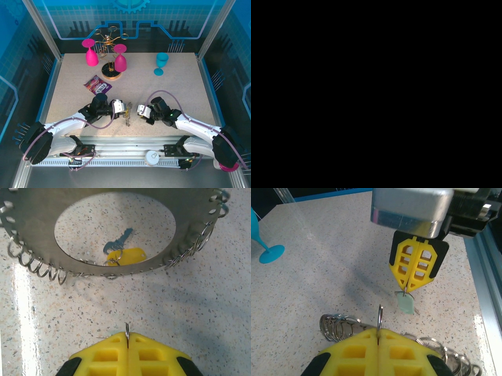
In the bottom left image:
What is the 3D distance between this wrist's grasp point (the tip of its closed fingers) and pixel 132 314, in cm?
7.9

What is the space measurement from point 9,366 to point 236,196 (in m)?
0.396

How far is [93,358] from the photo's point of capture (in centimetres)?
6.5

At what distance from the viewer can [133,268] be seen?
168 mm

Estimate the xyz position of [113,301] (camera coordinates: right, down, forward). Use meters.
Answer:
(-0.014, 0.020, 0.172)

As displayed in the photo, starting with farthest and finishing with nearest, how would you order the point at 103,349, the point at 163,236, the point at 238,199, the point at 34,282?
the point at 238,199
the point at 163,236
the point at 34,282
the point at 103,349

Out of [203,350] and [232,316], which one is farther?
[232,316]

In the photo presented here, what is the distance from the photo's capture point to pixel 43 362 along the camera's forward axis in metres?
0.142

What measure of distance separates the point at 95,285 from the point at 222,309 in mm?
163

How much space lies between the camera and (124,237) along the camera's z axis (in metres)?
0.200

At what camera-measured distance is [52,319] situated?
0.508ft

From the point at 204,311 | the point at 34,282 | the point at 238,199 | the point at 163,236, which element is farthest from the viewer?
the point at 238,199

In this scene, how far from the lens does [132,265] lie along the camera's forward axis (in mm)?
160

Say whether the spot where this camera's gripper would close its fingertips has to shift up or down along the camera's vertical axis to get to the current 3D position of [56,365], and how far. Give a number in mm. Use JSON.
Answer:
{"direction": "down", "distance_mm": 43}

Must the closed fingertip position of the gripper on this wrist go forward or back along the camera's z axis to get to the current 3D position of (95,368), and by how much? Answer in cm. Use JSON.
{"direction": "back", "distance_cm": 3.4}

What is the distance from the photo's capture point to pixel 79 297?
0.546 ft

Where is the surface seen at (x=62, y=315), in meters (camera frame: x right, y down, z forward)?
(-0.066, 0.033, 0.158)

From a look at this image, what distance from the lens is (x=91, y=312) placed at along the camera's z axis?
0.539 ft

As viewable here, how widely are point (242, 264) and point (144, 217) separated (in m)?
0.160

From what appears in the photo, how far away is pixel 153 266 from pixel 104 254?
0.062m

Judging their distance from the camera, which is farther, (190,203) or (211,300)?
(211,300)

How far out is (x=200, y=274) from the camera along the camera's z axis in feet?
0.672

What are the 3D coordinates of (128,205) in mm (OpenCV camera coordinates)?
(3, -112, 217)

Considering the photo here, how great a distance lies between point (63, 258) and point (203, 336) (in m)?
0.174

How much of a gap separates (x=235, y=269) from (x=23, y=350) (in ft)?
0.908

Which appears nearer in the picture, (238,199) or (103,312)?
(103,312)

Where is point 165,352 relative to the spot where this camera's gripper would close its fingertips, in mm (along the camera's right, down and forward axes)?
(16, -5, -27)
